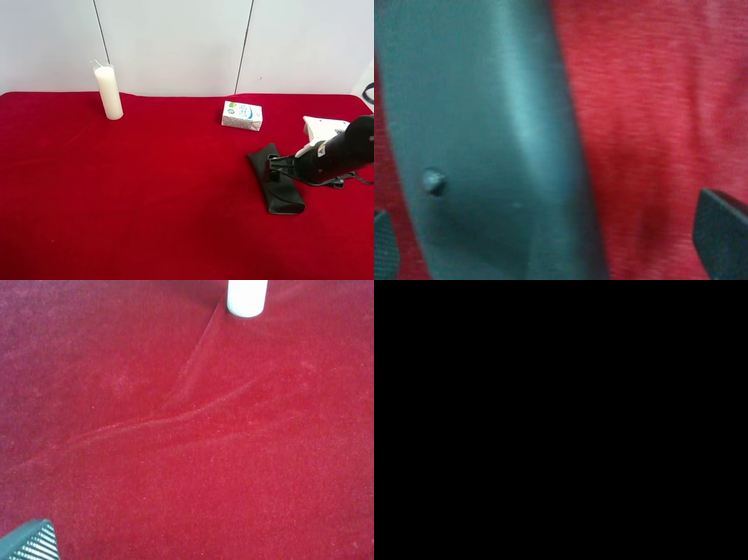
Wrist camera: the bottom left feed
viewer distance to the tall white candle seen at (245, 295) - 51.6 centimeters
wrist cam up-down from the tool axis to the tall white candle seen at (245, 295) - 3.5 centimeters up
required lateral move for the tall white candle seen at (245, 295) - right
